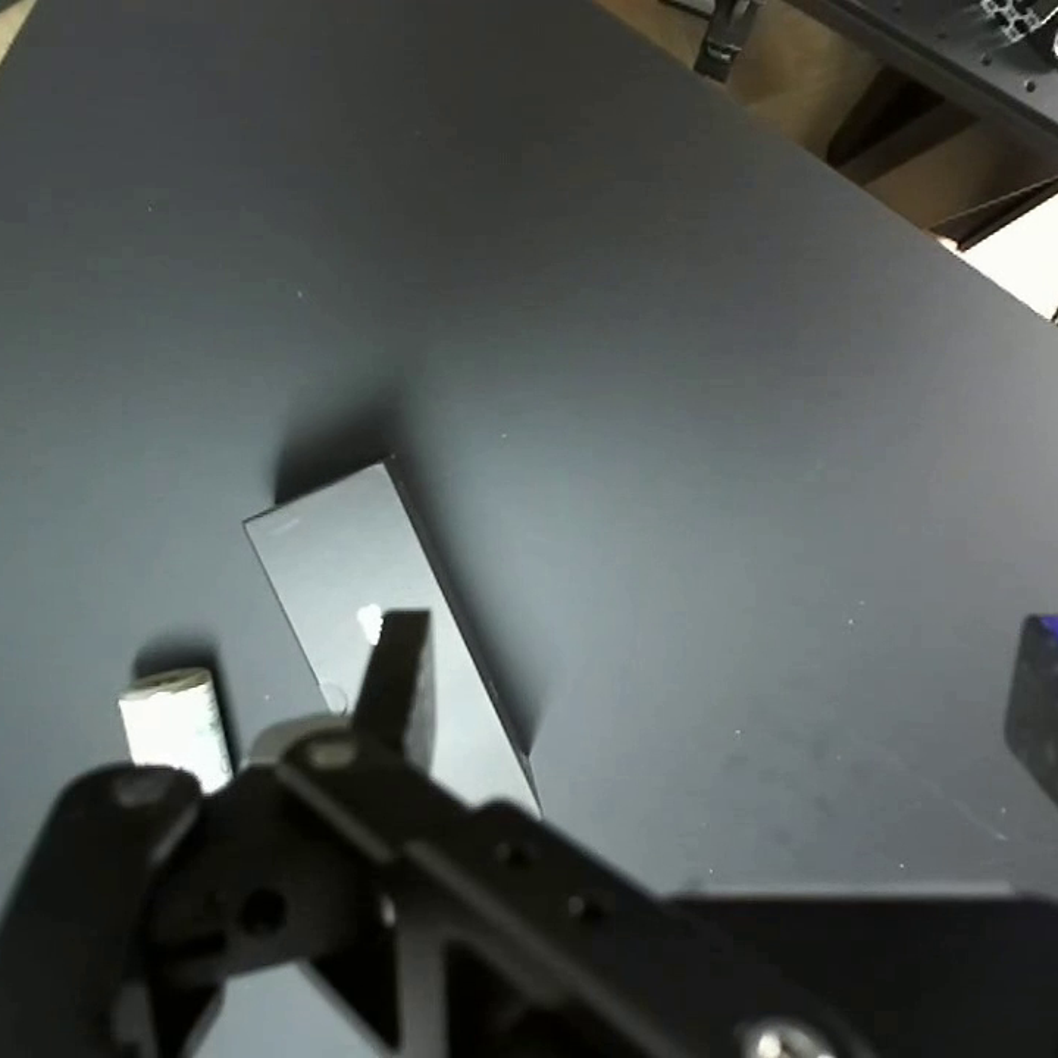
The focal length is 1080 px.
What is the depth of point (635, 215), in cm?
61.9
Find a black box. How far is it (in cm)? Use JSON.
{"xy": [353, 559], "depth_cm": 52.9}
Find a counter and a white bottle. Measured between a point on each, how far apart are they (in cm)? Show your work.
Counter: pixel (757, 440), depth ≈ 64.0 cm
White bottle: pixel (175, 723), depth ≈ 58.4 cm
Difference across the image ≈ 36.3 cm
Depth difference = 64.0 − 58.4 = 5.6 cm
Total distance = √(difference across the image² + depth difference²) = √(36.3² + 5.6²) = 36.7 cm
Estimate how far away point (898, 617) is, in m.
0.659
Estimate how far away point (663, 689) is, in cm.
65.6
